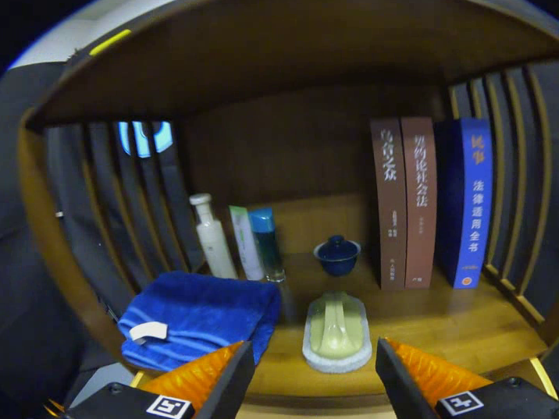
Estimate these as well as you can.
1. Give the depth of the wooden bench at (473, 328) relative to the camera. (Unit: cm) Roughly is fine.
20
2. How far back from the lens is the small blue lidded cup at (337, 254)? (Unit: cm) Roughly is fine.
39
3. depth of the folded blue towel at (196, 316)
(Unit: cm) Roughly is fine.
26
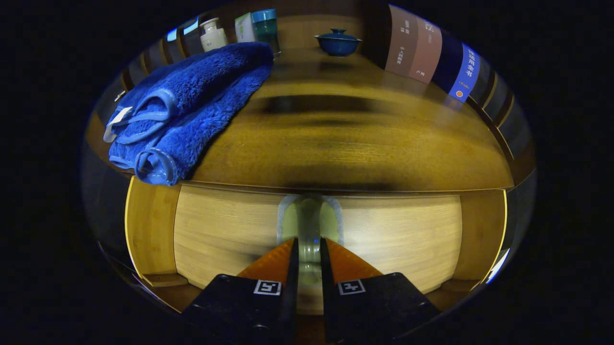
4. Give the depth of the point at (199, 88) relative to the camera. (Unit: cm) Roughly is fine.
6
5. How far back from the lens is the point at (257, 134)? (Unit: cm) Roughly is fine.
9
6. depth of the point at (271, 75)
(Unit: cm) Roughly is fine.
13
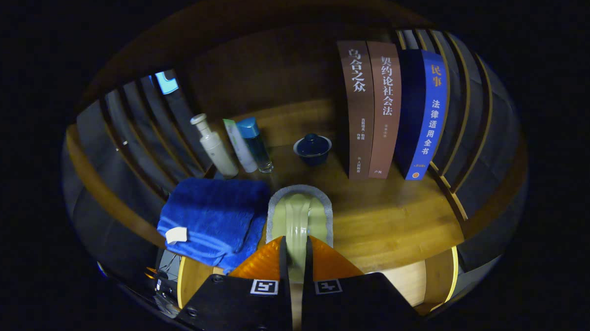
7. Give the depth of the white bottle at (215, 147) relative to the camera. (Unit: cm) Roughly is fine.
31
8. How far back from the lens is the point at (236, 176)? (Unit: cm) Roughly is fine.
37
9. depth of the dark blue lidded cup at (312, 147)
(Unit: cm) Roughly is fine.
32
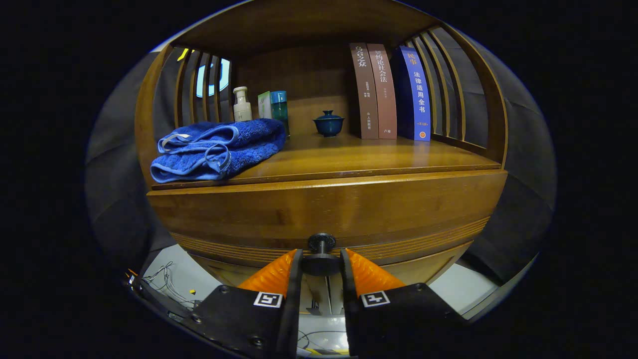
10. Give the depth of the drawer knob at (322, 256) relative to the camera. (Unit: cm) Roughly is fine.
12
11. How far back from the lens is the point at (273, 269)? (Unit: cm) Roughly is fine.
10
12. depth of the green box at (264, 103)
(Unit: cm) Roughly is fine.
32
